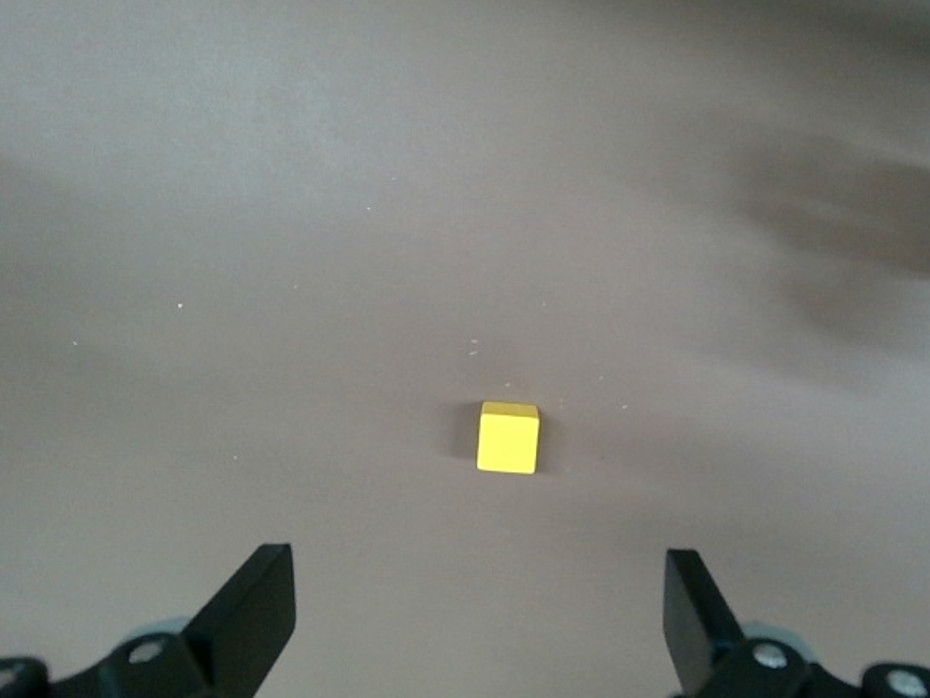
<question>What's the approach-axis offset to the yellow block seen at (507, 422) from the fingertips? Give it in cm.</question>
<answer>37.2</answer>
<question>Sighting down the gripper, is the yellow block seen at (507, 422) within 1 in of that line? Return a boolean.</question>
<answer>false</answer>
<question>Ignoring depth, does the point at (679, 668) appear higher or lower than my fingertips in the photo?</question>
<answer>lower</answer>
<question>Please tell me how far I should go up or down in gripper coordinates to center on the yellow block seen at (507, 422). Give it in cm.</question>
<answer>down 5.9</answer>
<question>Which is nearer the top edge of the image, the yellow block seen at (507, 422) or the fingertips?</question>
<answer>the yellow block seen at (507, 422)</answer>
